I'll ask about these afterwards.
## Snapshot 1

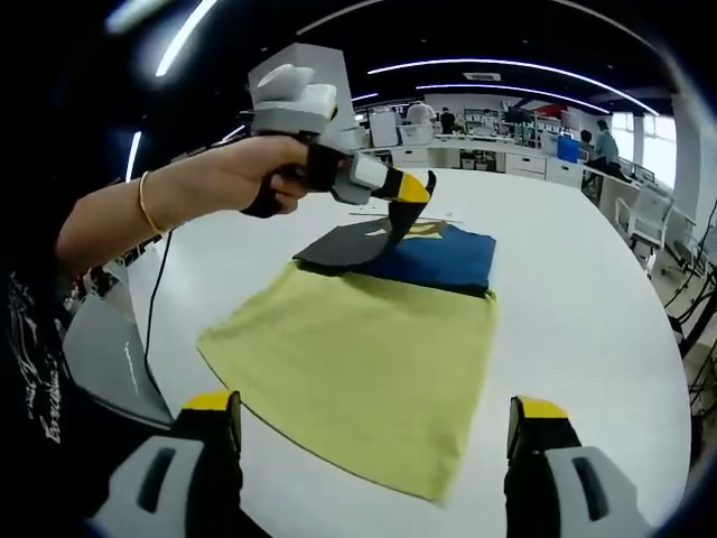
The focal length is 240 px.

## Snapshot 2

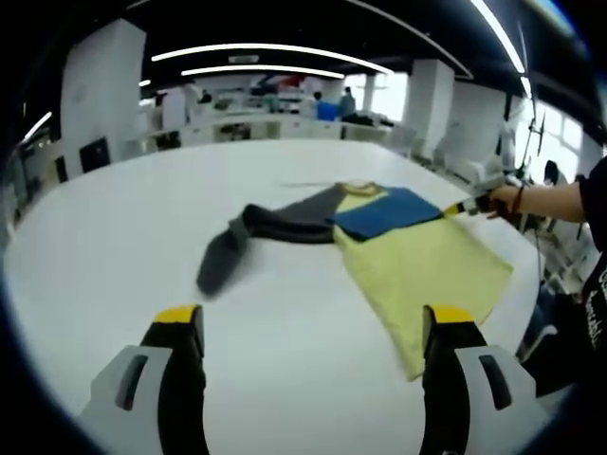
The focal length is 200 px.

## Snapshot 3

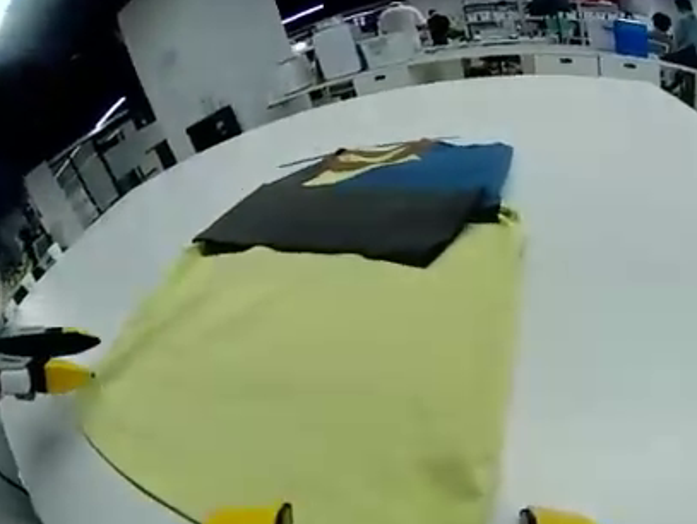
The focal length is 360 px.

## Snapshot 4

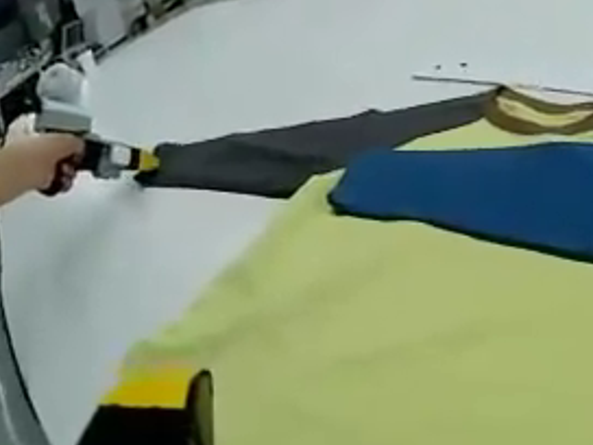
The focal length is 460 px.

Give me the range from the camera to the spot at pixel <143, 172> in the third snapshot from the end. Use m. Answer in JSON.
{"estimate_m": 0.55}
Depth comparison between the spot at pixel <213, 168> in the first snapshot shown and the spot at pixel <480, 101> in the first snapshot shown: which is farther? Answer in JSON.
{"estimate": "spot at pixel <480, 101> in the first snapshot shown"}
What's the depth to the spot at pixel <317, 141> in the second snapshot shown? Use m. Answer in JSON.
{"estimate_m": 1.02}
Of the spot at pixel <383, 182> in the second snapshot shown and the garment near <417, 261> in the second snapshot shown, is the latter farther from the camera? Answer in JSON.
{"estimate": false}
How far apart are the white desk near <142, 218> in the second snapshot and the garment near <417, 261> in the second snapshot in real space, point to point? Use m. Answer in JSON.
{"estimate_m": 0.54}
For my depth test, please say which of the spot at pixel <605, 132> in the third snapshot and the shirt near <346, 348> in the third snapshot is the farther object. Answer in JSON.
{"estimate": "spot at pixel <605, 132> in the third snapshot"}
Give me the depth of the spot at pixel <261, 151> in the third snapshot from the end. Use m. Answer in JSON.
{"estimate_m": 0.77}
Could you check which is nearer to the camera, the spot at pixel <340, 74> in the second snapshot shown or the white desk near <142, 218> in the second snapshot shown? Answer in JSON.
{"estimate": "white desk near <142, 218> in the second snapshot shown"}
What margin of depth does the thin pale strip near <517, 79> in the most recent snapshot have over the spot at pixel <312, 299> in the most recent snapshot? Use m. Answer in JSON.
{"estimate_m": 0.13}
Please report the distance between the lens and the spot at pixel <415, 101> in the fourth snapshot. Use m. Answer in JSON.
{"estimate_m": 0.50}
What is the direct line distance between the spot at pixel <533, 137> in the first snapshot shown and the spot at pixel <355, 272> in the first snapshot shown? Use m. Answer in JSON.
{"estimate_m": 5.58}
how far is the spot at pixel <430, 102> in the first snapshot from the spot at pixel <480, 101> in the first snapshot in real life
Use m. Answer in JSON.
{"estimate_m": 1.30}
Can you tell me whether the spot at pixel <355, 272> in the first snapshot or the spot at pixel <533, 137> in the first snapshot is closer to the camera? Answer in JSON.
{"estimate": "spot at pixel <355, 272> in the first snapshot"}
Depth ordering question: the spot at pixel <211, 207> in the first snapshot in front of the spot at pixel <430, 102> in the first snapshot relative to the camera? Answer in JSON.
{"estimate": true}
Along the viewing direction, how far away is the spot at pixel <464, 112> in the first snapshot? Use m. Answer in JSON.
{"estimate_m": 4.42}
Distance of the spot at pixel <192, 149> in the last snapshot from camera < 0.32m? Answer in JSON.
{"estimate": false}
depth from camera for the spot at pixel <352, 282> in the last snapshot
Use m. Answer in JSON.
{"estimate_m": 0.32}
